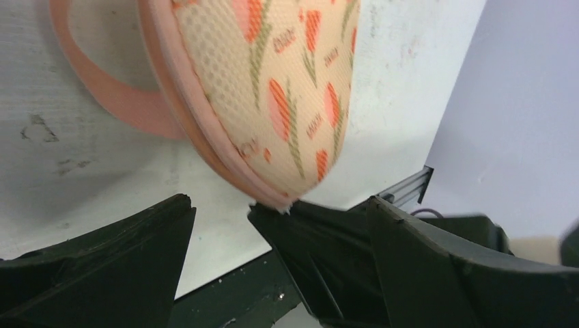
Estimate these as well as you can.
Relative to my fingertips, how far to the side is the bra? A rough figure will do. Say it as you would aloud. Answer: Left one centimetre
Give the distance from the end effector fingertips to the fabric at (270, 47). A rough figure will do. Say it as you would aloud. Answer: Seven centimetres
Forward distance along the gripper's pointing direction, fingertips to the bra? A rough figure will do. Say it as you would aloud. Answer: Three centimetres
